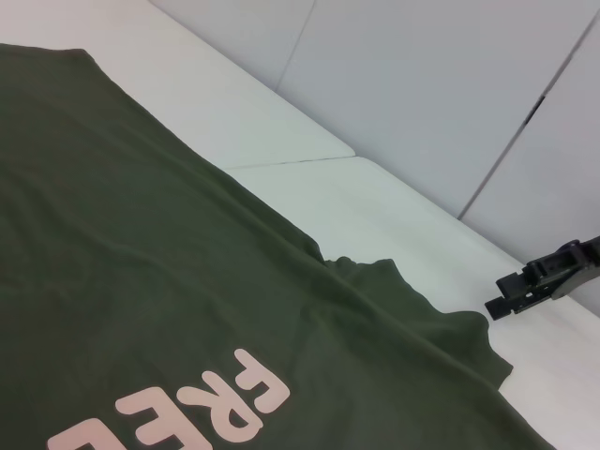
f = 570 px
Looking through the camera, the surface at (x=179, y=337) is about 362 mm away.
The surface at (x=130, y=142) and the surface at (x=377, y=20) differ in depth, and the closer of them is the surface at (x=130, y=142).
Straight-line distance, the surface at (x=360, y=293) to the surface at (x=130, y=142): 265 mm.
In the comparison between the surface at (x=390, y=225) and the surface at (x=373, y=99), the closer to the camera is the surface at (x=390, y=225).
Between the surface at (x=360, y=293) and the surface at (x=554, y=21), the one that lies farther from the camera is the surface at (x=554, y=21).
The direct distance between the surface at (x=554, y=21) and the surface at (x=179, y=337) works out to 615 mm.
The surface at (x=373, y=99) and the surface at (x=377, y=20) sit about 112 mm from each other.
